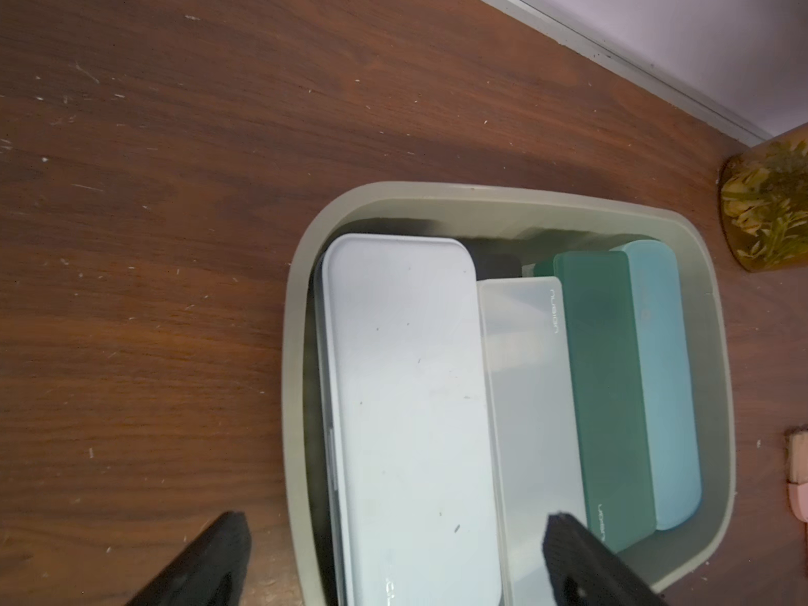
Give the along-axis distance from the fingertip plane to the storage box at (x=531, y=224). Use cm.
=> ~19.2 centimetres
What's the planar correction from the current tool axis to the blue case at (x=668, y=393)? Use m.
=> right 0.227 metres, down 0.096 metres
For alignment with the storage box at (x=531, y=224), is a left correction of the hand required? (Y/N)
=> N
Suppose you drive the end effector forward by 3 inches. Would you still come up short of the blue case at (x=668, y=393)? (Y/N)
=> Y
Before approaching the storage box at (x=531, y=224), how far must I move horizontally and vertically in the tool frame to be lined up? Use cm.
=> right 10.0 centimetres, up 2.9 centimetres
